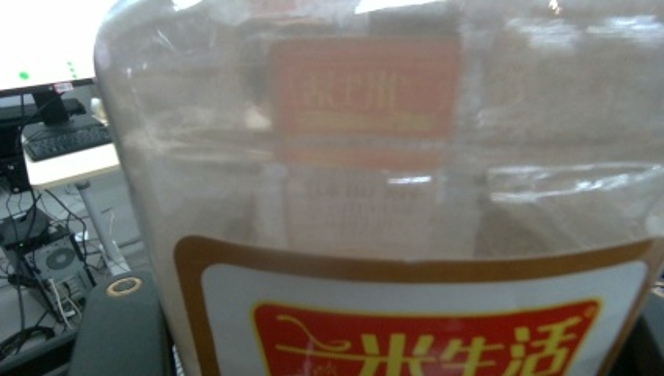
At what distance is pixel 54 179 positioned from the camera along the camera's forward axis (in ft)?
2.964

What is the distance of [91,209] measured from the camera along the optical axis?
130.4 centimetres

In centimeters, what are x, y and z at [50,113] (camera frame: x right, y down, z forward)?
(-100.3, -26.6, 120.4)

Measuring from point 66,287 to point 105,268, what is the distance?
8.75 inches

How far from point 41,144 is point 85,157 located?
189 millimetres

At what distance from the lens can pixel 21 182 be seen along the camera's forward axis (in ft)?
6.558

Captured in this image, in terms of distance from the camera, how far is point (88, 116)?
4.258ft

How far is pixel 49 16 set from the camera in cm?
105.0

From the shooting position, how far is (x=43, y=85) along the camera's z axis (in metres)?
1.089

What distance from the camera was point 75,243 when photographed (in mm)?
1220

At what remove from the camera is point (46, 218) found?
122.0 centimetres

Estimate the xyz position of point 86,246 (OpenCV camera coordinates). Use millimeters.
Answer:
(-1084, 262, 1495)

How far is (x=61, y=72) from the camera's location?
3.647 feet

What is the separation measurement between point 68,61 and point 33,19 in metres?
0.133

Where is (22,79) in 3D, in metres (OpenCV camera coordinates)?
(-0.962, -0.339, 1.052)
